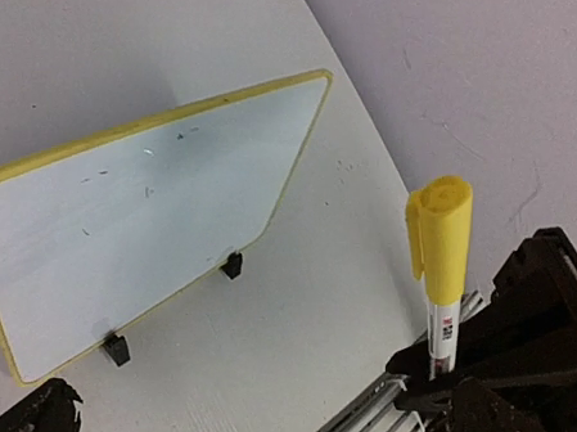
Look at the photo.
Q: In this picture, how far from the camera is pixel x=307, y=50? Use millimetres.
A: about 749mm
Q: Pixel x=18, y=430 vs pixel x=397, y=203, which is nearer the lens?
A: pixel x=18, y=430
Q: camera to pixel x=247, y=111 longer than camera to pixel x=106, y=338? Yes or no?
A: no
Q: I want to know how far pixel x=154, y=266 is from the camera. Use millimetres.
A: about 324mm
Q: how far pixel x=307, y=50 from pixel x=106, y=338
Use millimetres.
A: about 606mm
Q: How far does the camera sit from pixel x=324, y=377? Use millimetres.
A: about 496mm
